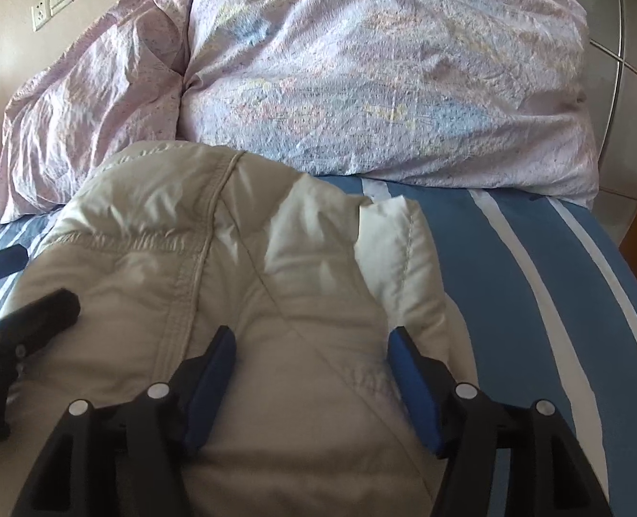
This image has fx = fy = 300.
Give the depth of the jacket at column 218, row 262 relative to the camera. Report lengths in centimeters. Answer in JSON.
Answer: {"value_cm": 13.3}
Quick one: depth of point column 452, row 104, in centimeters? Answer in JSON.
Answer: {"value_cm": 24.1}
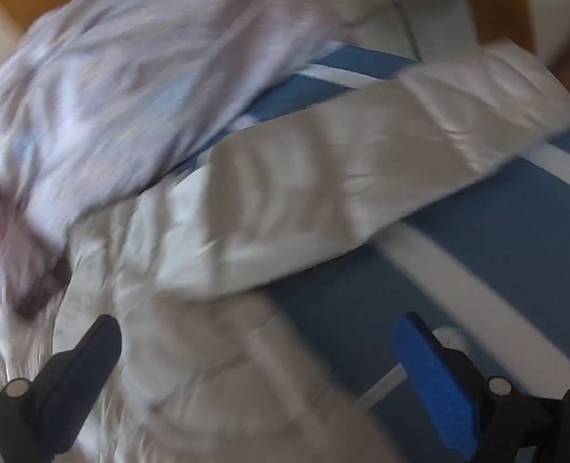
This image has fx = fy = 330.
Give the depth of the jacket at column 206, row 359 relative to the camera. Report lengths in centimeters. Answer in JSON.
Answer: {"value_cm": 18.6}
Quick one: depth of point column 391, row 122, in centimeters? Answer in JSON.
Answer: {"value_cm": 24.2}
